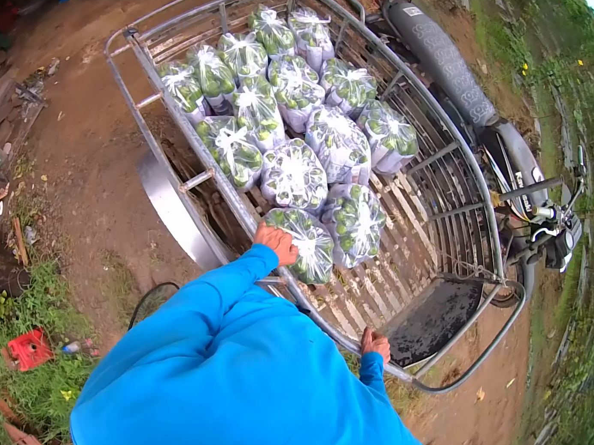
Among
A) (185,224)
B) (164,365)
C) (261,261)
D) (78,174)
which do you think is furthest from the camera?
(78,174)

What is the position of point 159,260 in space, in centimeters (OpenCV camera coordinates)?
(-74.2, 21.4, 129.0)

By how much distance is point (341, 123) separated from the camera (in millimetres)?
978

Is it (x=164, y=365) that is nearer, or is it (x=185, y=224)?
(x=164, y=365)

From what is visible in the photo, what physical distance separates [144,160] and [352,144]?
0.751 metres

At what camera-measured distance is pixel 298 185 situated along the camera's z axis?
2.931 ft

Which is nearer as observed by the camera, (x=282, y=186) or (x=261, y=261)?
(x=261, y=261)

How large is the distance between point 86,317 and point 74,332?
177mm

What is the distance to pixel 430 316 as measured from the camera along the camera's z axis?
0.954 metres

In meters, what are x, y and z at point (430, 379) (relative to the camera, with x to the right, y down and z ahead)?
(1.039, 1.144, 1.520)

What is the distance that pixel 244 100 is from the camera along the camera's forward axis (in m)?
0.840

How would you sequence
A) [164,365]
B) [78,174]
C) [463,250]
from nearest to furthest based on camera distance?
[164,365] < [463,250] < [78,174]

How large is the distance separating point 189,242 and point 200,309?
47.5cm

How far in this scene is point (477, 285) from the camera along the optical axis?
0.881 meters

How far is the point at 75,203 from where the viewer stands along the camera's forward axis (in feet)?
3.946

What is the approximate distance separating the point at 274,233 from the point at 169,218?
0.346 metres

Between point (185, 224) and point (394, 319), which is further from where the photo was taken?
point (394, 319)

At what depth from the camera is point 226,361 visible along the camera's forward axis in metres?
0.215

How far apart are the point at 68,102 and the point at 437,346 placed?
99.10 inches

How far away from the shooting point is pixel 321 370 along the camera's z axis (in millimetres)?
270

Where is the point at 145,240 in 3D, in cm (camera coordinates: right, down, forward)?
(-81.7, 9.9, 126.4)

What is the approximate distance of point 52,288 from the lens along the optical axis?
108.2cm

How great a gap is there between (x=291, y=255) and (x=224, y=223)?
0.568 m
